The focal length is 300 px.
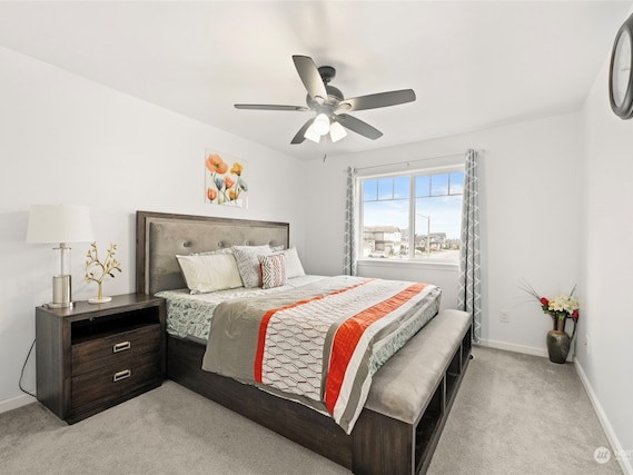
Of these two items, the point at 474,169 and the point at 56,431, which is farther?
the point at 474,169

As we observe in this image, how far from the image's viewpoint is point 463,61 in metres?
2.14

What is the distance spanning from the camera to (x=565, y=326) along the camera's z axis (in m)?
2.96

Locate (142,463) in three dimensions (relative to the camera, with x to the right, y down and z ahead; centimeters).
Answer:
(-93, 122, 162)

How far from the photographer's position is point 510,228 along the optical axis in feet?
10.8

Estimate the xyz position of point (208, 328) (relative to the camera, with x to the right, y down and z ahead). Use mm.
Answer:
(-796, 675, 2222)

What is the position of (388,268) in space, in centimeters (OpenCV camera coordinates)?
(100, 43, 410)

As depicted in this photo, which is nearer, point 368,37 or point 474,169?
point 368,37

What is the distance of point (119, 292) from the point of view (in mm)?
2712

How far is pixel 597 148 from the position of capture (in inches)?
89.0

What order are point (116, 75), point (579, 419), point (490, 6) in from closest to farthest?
point (490, 6) < point (579, 419) < point (116, 75)

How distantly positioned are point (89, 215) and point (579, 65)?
3.85 meters

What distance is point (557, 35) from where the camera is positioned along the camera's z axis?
1843 millimetres

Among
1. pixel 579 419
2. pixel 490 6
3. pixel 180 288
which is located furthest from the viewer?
pixel 180 288

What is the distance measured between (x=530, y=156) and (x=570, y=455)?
2725mm

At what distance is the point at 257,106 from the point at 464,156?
2.55 m

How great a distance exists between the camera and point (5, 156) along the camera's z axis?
210 cm

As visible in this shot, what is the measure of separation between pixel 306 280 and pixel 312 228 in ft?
5.29

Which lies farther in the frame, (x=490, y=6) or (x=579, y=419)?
(x=579, y=419)

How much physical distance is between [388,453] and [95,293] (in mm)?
2538

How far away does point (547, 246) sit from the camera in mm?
3088

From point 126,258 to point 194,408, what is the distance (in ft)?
4.86

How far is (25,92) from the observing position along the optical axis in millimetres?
2181
